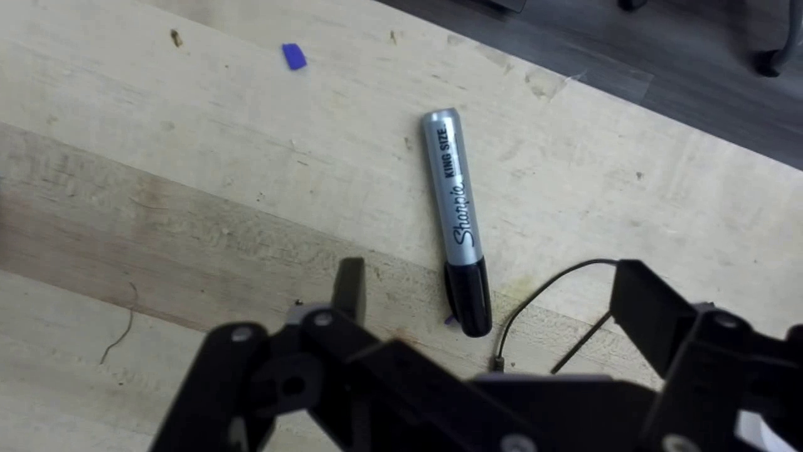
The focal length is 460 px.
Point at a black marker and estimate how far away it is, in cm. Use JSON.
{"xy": [458, 223], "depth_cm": 26.3}
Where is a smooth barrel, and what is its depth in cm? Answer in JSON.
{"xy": [452, 188], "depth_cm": 25.8}
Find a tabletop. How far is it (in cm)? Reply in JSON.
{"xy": [219, 139], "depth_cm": 27.1}
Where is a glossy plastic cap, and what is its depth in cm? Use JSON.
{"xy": [468, 297], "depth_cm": 27.7}
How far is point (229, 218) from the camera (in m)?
0.284
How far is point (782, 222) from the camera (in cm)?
28.7
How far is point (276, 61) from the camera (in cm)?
26.0
